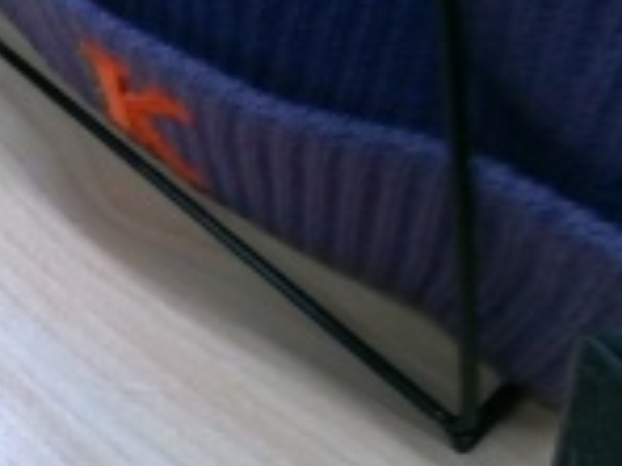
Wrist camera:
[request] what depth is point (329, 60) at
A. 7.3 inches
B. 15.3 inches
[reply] A. 7.3 inches
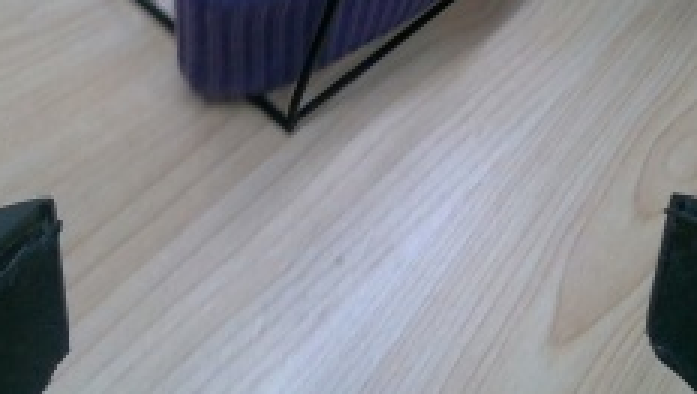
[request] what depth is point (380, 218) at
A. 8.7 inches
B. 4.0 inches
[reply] A. 8.7 inches
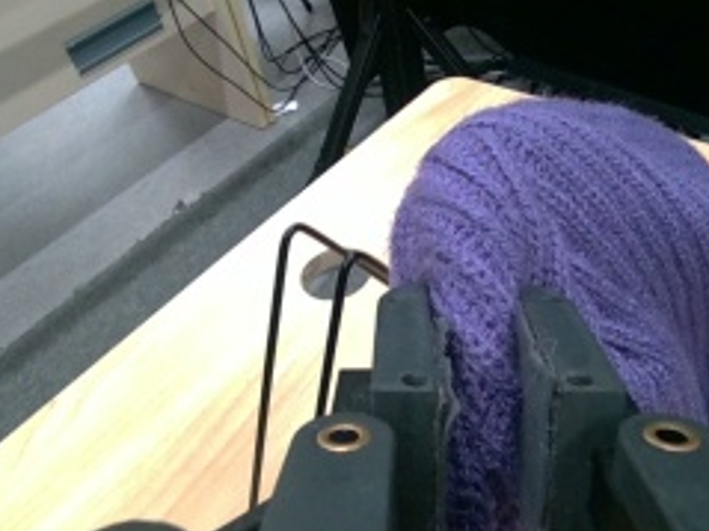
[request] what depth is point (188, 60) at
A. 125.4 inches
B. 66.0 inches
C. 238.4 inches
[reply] B. 66.0 inches
